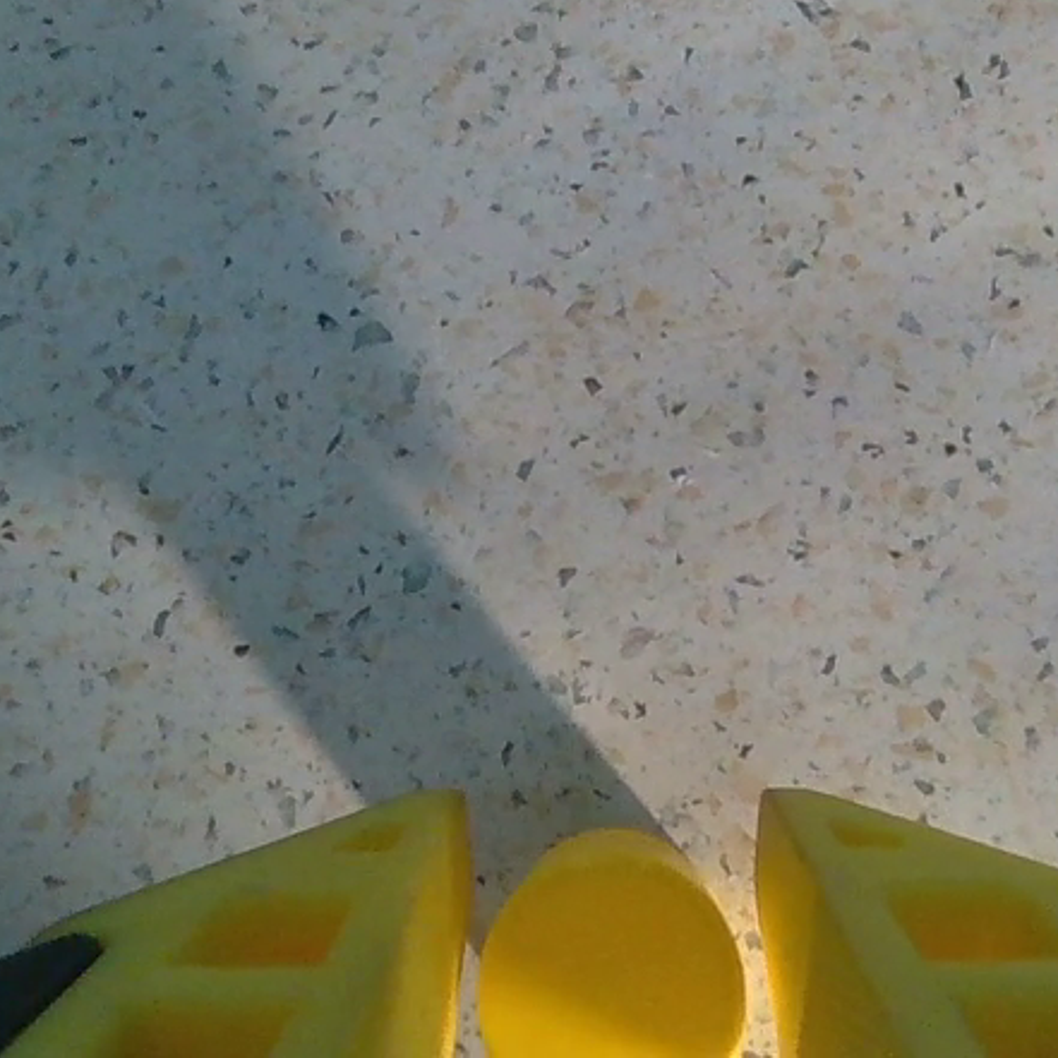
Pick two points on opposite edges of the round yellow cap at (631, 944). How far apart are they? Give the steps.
Actual size ≈ 2.3 cm
Endpoints: (485, 944), (735, 944)
Apparent size = 735 - 485 = 250 px
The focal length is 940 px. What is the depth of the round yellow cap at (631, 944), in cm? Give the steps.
Distance from the camera = focal length · actual size / apparent size = 940 · 2.3 / 250 = 8.6 cm
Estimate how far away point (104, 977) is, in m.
0.060
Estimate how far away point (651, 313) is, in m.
0.131
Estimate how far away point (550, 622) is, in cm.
12.0
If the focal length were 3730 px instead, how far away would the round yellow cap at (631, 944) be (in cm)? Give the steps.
Distance from the camera = focal length · actual size / apparent size = 3730 · 2.3 / 250 = 34.3 cm
